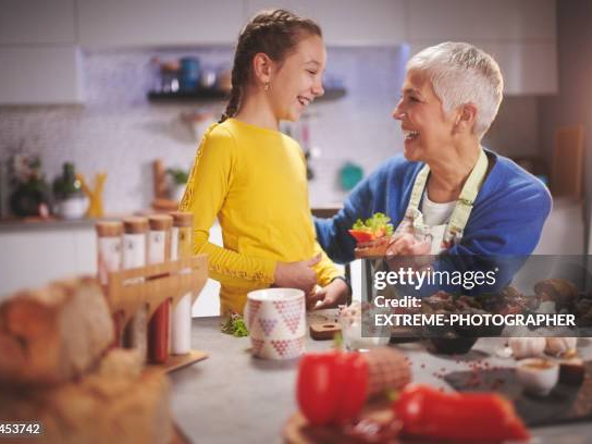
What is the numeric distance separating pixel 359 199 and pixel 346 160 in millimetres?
2445

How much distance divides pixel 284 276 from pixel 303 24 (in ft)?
2.40

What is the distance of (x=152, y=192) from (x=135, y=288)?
3480 millimetres

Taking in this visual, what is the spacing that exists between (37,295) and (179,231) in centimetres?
39

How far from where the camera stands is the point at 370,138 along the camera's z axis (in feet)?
15.1

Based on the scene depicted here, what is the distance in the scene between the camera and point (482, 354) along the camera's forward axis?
1231 millimetres

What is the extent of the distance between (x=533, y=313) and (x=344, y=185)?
3.26m

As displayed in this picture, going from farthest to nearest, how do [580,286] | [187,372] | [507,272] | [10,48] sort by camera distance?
1. [10,48]
2. [507,272]
3. [580,286]
4. [187,372]

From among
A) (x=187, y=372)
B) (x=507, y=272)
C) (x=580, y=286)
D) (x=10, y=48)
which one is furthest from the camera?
(x=10, y=48)

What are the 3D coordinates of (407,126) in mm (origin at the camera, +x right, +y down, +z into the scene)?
(324, -277, 1905)

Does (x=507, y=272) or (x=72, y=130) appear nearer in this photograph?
(x=507, y=272)

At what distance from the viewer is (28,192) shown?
13.6 feet

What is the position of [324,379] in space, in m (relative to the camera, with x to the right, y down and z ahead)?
(0.04, 0.20, 0.85)

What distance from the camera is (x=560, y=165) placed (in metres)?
4.34

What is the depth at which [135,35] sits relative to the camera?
3.94 metres

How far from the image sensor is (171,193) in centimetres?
433

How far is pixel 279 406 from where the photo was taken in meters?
1.02

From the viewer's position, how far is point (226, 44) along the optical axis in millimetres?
4002

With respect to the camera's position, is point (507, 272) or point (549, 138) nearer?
point (507, 272)

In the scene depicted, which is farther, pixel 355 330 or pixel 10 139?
pixel 10 139

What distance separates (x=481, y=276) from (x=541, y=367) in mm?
818

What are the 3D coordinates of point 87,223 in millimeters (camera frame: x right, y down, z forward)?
(-1217, 10, 3846)

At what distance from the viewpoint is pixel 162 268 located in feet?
3.77
